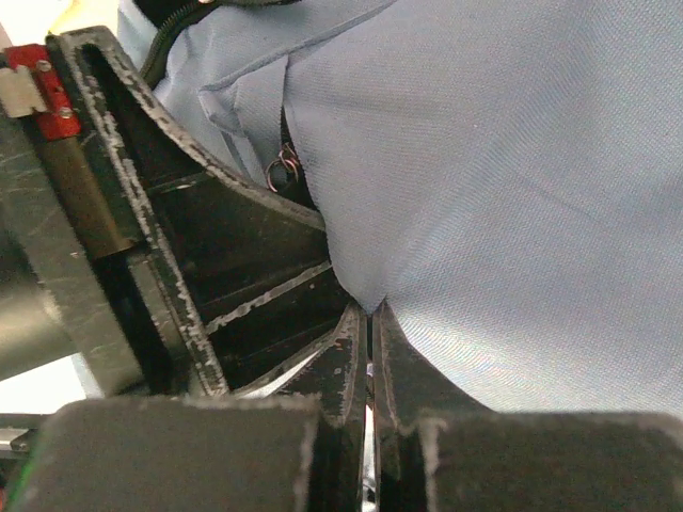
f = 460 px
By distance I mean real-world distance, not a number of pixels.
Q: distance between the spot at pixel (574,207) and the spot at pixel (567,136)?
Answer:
0.022 m.
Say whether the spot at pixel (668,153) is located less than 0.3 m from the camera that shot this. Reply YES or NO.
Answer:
YES.
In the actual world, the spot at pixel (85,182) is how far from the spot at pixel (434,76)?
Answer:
0.105 m.
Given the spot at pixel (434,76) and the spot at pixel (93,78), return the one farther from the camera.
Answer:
The spot at pixel (434,76).
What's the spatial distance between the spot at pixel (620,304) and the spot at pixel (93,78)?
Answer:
0.159 m.
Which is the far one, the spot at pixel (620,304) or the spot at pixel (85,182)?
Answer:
The spot at pixel (620,304).
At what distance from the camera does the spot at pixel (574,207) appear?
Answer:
0.137 m.
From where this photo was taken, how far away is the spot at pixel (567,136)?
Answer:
0.135 m.
